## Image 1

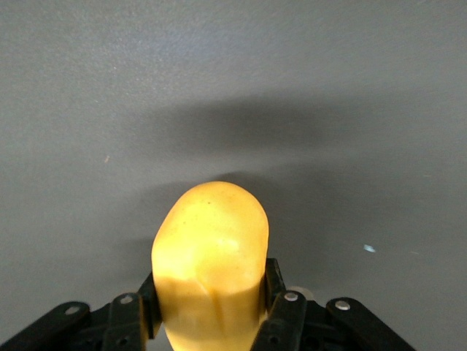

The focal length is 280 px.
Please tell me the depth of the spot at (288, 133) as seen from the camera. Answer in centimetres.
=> 16
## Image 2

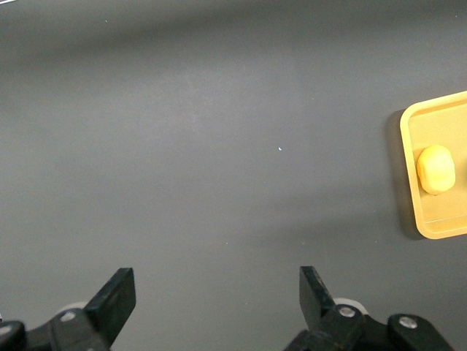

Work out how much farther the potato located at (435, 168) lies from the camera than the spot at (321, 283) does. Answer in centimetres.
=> 37
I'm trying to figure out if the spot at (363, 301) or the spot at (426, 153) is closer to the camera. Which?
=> spot at (426, 153)
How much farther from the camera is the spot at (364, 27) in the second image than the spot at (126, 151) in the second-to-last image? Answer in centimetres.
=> 36
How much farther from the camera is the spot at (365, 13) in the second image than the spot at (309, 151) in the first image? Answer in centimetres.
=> 35
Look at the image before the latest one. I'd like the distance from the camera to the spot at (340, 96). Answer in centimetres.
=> 16
